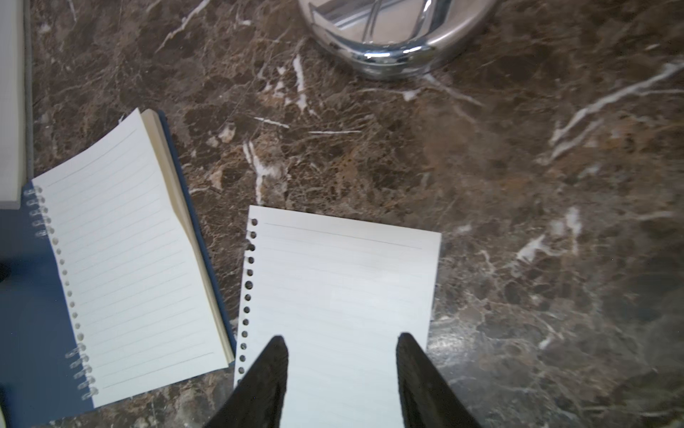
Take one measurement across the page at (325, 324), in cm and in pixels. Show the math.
Actual size ≈ 14.4 cm
Edge pixels: (240, 313), (427, 338)
Size in pixels = √((427 - 240)² + (338 - 313)²) = 189 px
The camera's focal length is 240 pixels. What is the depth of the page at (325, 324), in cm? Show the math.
Distance = focal length · actual size / size in pixels = 240 · 14.4 / 189 = 18.3 cm
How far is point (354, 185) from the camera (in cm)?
17.5
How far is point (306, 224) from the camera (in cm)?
18.3
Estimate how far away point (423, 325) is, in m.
0.17
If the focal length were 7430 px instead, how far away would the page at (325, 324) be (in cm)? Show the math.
Distance = focal length · actual size / size in pixels = 7430 · 14.4 / 189 = 566.1 cm
